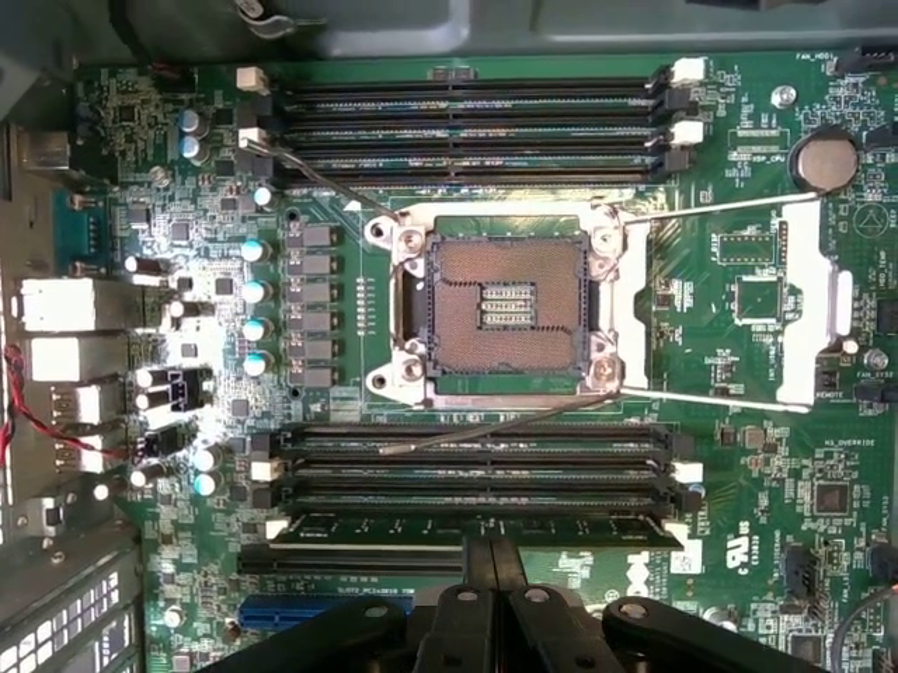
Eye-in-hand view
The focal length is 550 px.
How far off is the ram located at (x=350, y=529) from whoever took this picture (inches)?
7.6 in.
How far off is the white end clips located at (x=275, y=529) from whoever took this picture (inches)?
7.7 in.
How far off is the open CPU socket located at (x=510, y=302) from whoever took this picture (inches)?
8.1 in.
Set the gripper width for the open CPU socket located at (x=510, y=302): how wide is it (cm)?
8.7 cm.
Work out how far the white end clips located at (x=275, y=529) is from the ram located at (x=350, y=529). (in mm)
27 mm.
